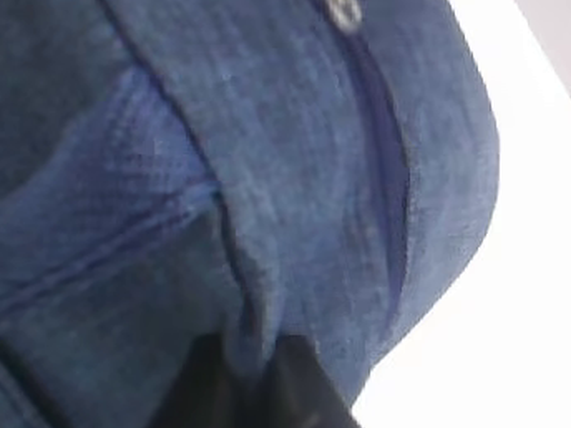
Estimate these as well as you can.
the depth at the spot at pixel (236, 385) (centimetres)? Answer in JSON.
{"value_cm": 10.4}
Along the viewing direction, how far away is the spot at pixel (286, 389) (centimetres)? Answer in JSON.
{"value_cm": 9.9}
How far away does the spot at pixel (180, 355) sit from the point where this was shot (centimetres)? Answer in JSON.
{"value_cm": 12.1}
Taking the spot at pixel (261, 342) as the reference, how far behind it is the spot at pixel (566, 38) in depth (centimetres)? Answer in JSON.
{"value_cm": 150.9}
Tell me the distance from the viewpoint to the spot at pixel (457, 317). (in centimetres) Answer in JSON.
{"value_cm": 46.5}
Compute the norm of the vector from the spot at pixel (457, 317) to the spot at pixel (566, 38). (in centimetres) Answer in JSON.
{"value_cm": 130.1}
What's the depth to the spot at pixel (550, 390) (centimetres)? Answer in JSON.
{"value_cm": 50.4}
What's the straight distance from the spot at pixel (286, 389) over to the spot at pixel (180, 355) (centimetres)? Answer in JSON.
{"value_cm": 2.7}
